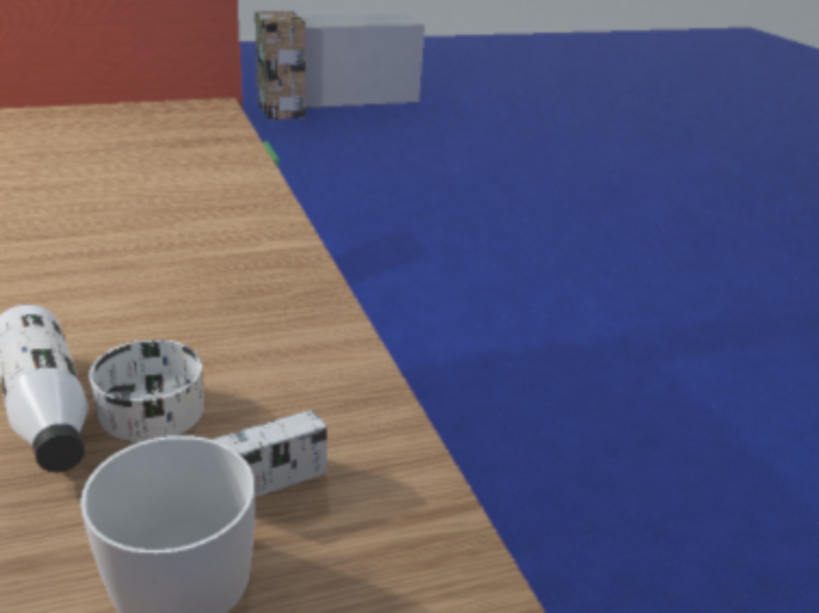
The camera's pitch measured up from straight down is 60°.
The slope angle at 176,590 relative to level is 86°.
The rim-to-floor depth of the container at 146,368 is 0.03 meters.
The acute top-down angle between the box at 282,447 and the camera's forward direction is 55°.
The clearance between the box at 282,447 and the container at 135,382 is 0.06 meters.
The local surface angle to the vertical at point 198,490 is 5°.
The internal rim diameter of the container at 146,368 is 0.07 meters.
